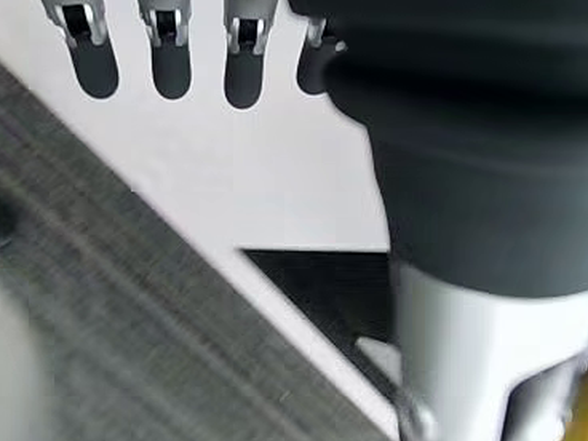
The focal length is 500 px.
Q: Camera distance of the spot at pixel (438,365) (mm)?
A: Somewhere near 66 mm.
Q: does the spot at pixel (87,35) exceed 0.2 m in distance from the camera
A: no
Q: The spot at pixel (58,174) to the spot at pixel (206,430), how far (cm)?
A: It's about 39.9 cm.
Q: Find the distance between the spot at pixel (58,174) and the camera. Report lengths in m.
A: Close to 0.592 m.
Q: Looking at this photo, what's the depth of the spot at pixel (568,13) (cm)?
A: Somewhere near 4.4 cm.
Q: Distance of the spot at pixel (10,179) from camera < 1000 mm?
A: yes
